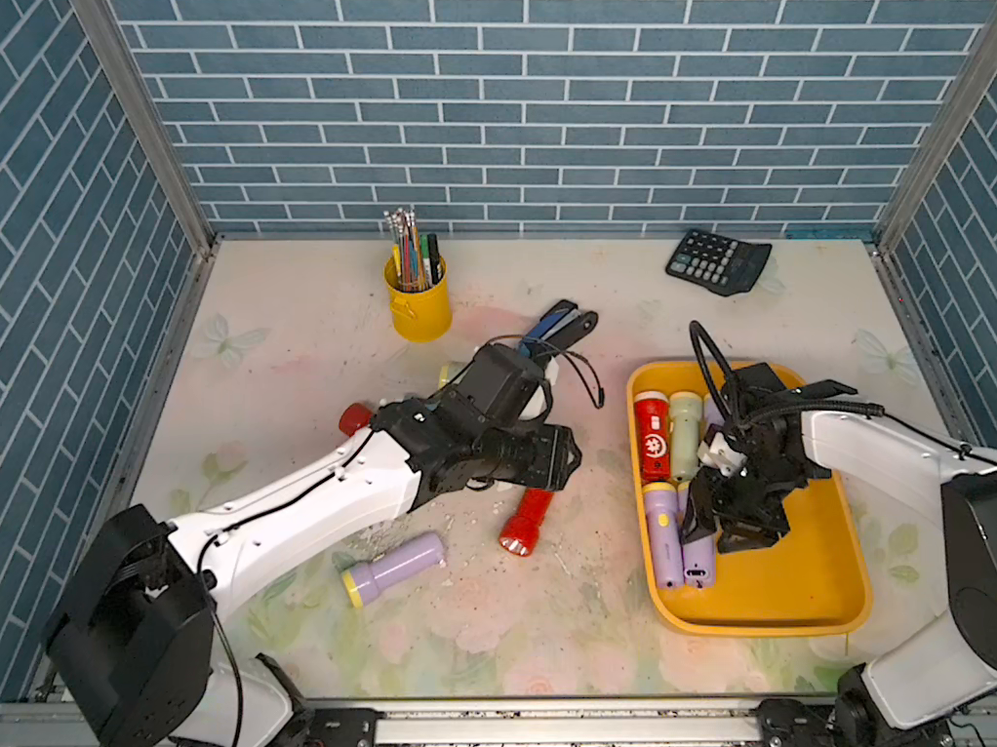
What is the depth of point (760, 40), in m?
1.000
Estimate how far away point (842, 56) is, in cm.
102.5
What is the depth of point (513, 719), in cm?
78.1
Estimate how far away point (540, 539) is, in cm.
89.6
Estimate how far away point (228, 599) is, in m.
0.452
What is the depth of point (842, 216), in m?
1.265
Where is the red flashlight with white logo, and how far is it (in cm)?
(652, 411), 98.6 cm
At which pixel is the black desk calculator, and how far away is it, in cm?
(723, 266), 117.5 cm
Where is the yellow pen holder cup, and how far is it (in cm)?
(423, 317), 105.3 cm
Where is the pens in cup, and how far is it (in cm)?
(417, 263), 105.4 cm
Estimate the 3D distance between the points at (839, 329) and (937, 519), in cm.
67.6
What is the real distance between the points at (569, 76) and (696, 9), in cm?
19.5
